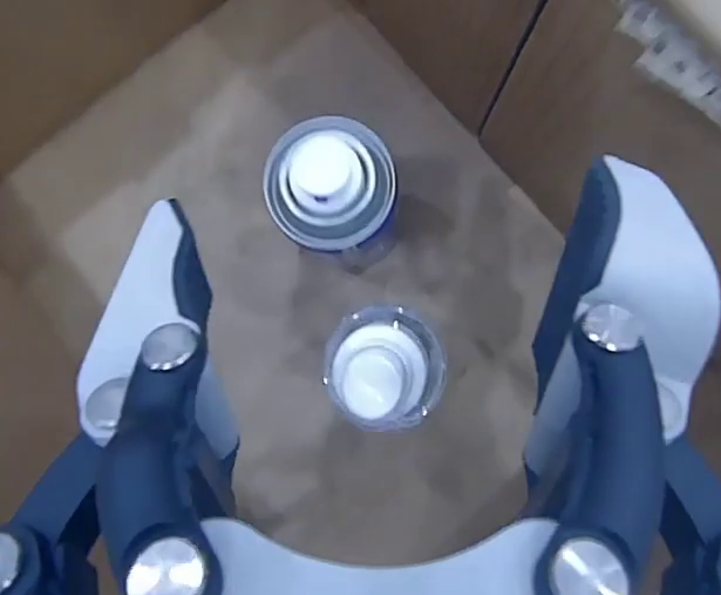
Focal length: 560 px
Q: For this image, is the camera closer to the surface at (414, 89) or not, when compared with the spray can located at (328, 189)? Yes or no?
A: no
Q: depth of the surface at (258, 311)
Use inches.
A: roughly 11.0 in
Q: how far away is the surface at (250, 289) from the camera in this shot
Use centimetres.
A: roughly 28.1 cm
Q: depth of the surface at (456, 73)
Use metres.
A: roughly 0.227 m
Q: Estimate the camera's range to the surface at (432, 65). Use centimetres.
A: roughly 24.4 cm
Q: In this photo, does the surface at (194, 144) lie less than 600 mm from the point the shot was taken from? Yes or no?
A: yes
